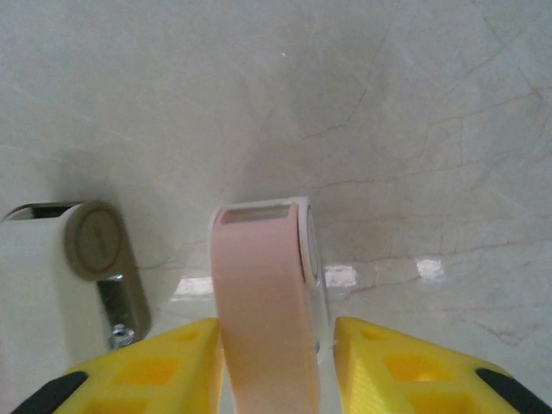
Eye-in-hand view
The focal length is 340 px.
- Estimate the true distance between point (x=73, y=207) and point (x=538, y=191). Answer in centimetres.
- 13.4 cm
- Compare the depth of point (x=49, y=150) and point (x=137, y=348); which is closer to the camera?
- point (x=137, y=348)
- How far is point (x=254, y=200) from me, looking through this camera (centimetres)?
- 10.9 cm
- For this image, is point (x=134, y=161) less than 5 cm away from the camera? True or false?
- false
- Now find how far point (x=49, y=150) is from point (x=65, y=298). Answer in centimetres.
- 5.2 cm
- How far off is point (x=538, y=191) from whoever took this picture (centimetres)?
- 9.4 cm
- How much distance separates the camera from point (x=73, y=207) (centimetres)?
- 10.0 cm
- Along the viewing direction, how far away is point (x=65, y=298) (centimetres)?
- 9.6 cm
